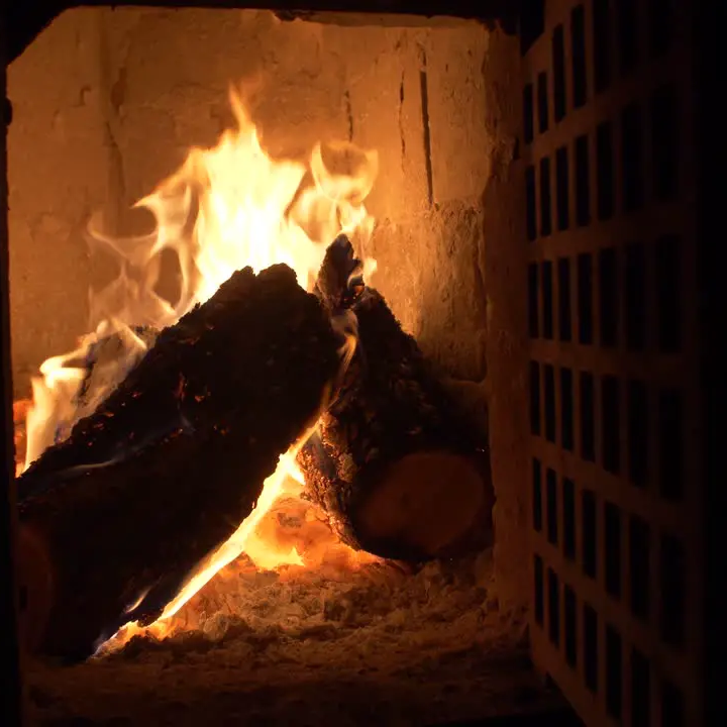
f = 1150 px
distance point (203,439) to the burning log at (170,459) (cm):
2
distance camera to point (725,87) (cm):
38
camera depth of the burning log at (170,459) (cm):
60
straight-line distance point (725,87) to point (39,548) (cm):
35
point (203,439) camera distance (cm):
60
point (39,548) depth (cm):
54
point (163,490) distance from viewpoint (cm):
59
